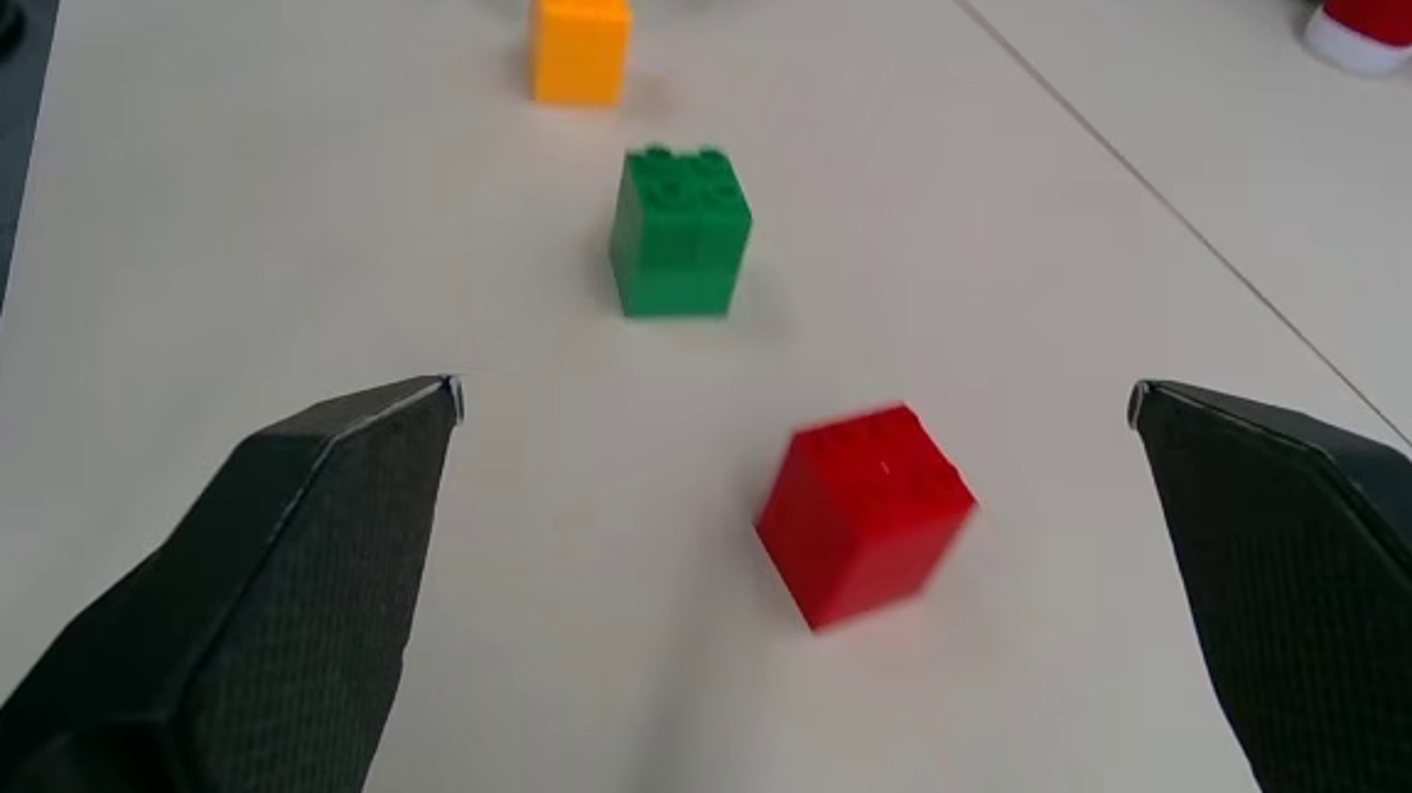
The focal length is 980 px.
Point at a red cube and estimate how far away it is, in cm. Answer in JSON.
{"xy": [865, 511], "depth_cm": 19.7}
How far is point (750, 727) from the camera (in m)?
0.193
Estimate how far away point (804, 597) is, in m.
0.215
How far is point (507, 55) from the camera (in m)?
0.355
